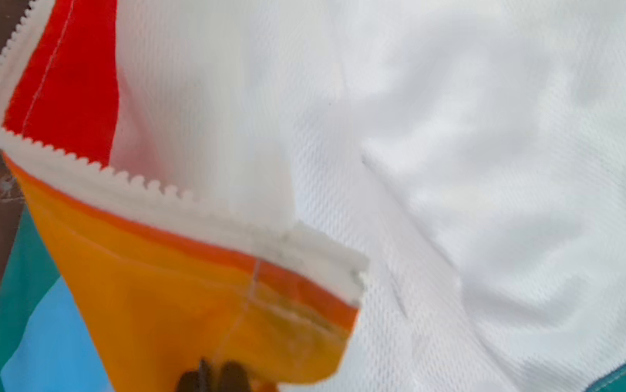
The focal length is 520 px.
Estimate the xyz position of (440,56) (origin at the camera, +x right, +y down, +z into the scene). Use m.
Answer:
(0.045, -0.049, 0.200)

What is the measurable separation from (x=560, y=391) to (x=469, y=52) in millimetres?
118

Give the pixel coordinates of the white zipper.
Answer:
[26, 27]

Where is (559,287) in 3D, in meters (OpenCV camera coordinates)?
(0.085, 0.028, 0.218)

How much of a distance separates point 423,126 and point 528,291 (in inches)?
2.61

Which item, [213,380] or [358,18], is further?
[358,18]

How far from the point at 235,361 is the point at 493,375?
137 millimetres

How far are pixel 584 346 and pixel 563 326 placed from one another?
0.036 feet

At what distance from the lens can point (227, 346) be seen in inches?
3.93

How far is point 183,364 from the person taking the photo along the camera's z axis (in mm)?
102

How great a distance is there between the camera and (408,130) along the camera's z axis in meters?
0.201

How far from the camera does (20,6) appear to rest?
187mm

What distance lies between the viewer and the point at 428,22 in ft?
0.645

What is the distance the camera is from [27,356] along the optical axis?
6.45 inches

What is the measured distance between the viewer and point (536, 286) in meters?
0.216

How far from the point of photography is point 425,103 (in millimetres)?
201
